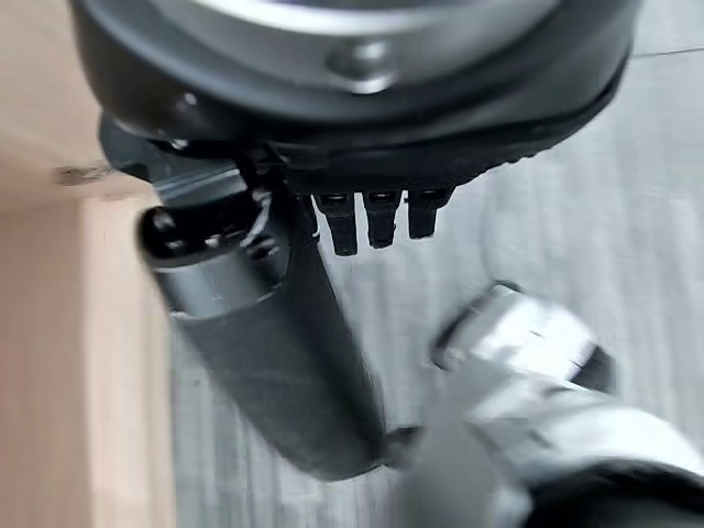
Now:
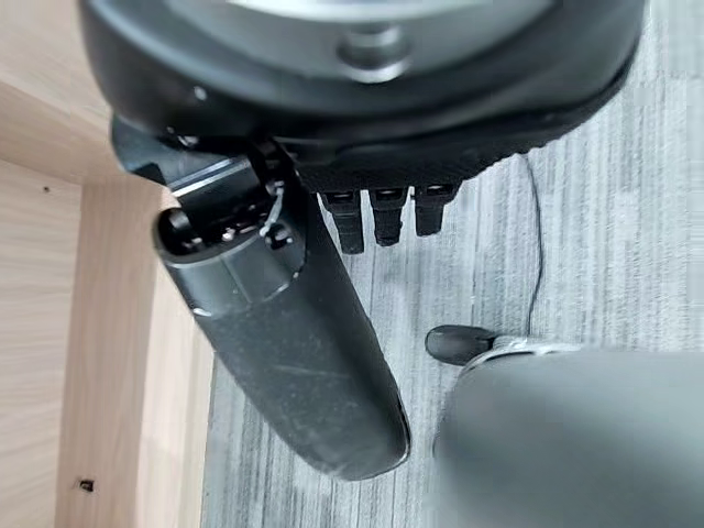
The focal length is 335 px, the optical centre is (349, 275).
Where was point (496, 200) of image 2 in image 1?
hidden
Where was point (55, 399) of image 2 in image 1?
out of view
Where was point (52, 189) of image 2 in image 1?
out of view
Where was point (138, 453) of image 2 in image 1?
[93, 512]
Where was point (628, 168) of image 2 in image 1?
hidden
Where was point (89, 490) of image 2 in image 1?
out of view
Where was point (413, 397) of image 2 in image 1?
[389, 382]
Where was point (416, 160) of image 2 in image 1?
on the gripper
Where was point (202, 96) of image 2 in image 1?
on the gripper
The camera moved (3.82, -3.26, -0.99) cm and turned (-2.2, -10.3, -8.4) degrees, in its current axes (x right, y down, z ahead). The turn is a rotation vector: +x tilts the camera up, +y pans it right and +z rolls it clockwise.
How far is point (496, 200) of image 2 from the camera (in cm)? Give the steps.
In image 1: hidden, so can't triangulate
Depth ≈ 57.5 cm
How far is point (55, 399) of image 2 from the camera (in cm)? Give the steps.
In image 1: out of view, so can't triangulate
Depth ≈ 68.8 cm
